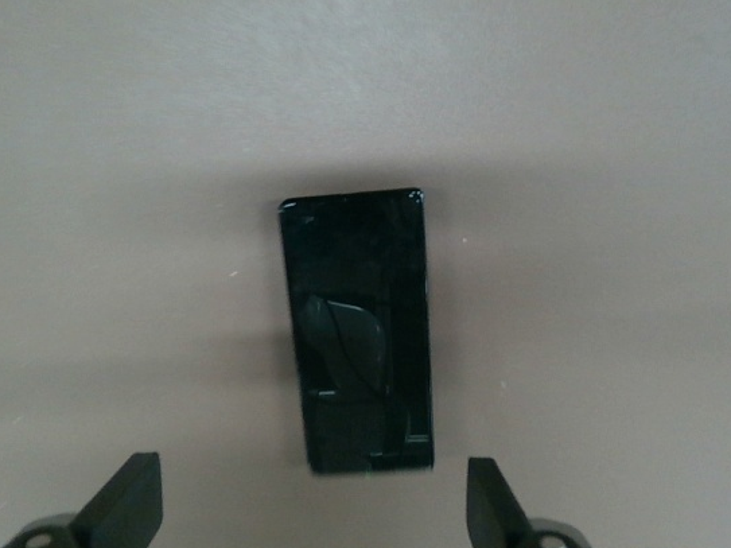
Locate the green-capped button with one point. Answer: There isn't a green-capped button in this view.
is there a phone here Answer: Yep.
Estimate depth: the spot at pixel (439, 113). Answer: Along the camera's viewing axis, the spot at pixel (439, 113) is 25.4 centimeters out.
